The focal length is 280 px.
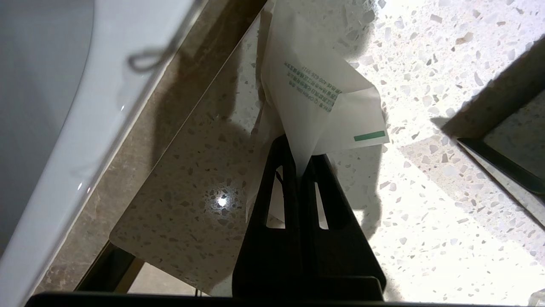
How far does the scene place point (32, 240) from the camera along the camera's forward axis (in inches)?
18.37

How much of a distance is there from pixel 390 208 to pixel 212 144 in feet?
0.339

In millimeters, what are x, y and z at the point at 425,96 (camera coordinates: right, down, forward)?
(71, -28, 127)

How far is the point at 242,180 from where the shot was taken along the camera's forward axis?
0.147m

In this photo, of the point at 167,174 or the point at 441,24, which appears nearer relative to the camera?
the point at 441,24

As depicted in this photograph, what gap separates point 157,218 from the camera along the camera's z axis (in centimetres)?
15.7

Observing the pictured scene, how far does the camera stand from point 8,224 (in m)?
0.456

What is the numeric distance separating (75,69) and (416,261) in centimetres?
42.9

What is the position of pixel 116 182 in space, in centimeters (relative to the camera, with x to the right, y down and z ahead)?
(-25.0, 4.0, 43.9)

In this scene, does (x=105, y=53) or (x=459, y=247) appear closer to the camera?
(x=459, y=247)

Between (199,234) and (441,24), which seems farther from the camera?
(199,234)

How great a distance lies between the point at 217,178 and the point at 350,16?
0.324ft

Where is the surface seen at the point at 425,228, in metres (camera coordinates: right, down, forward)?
(0.089, 0.041, 0.158)

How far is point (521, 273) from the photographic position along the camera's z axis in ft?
0.558

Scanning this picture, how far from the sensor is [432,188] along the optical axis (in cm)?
14.7

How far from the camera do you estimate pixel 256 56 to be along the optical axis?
12.1cm

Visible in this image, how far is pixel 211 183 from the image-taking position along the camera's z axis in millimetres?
148

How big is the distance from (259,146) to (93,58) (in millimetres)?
315

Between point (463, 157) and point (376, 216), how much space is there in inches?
2.12

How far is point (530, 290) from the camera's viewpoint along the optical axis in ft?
0.575

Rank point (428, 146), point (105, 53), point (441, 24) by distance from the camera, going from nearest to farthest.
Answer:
point (441, 24) < point (428, 146) < point (105, 53)

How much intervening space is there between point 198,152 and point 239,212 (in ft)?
0.137

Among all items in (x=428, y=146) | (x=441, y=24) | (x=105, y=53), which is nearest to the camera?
(x=441, y=24)
